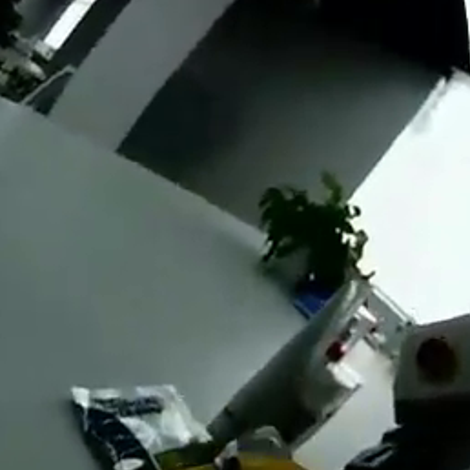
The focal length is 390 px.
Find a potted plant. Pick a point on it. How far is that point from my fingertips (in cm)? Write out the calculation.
Where the fingertips would meet: at (207, 428), depth: about 12.4 cm
Potted plant: at (314, 234), depth: about 108.6 cm
Forward = object depth - fingertip depth = 108.6 - 12.4 = 96.2 cm
Right of the fingertips: about 28.8 cm
Down from the fingertips: about -18.3 cm
Straight-line distance = sqrt(forward^2 + right^2 + down^2) = sqrt(96.2^2 + 28.8^2 + (-18.3)^2) = 102.1 cm
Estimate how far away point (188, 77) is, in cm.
340.8
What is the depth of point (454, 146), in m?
2.198
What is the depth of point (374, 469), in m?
0.166
